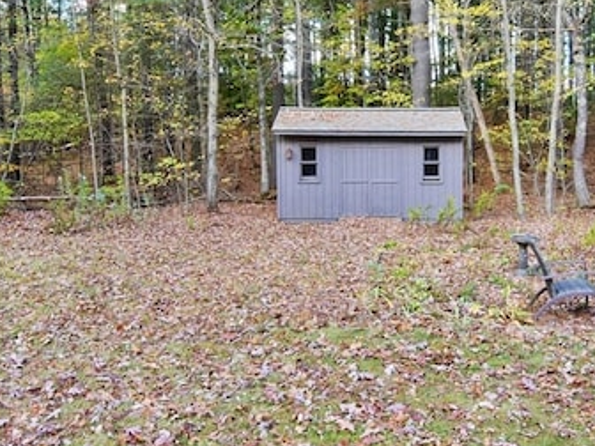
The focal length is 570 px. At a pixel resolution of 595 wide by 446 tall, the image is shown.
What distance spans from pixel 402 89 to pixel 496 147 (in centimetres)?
488

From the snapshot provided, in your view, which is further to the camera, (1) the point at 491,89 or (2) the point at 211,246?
(1) the point at 491,89

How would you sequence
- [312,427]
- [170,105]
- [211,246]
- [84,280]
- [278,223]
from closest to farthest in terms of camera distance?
[312,427], [84,280], [211,246], [278,223], [170,105]

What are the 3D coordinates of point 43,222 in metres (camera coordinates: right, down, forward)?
(-5.54, -0.08, 13.46)

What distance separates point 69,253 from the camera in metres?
10.3

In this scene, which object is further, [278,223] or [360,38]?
[360,38]

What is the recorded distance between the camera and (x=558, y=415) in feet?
13.4

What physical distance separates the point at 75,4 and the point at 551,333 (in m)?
19.0

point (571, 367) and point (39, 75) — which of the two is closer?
point (571, 367)

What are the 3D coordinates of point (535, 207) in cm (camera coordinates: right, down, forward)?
(606, -38, 1382)

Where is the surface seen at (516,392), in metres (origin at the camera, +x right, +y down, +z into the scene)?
(1.75, 1.34, 4.47)

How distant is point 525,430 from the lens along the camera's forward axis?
3948mm

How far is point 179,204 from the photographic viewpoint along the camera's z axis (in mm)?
15958

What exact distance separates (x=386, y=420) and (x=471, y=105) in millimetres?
12572

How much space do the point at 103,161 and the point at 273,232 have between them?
9054 millimetres

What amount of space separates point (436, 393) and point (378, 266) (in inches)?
156

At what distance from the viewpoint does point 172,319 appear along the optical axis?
6751 mm

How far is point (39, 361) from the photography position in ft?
19.2

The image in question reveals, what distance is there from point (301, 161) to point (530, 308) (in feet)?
26.2

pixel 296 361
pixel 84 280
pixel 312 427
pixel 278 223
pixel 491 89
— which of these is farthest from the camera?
pixel 491 89

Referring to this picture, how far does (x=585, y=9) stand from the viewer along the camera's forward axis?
12191mm

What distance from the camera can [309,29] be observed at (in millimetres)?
18559

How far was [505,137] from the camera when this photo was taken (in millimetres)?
16138
